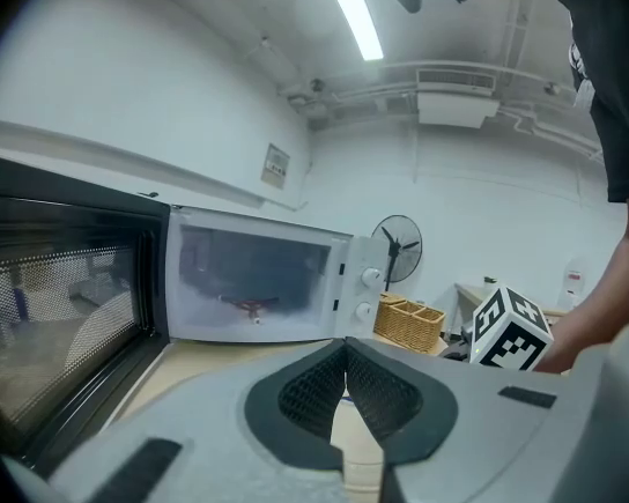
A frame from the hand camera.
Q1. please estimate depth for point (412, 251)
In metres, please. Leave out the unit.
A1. 1.81

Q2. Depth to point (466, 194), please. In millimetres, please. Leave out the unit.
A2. 1602

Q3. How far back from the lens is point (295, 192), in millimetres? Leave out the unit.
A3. 2643

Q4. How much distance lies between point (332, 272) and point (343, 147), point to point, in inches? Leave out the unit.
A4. 105

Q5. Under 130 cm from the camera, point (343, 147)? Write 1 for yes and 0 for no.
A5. 0

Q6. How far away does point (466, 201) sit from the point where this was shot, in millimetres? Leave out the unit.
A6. 1602

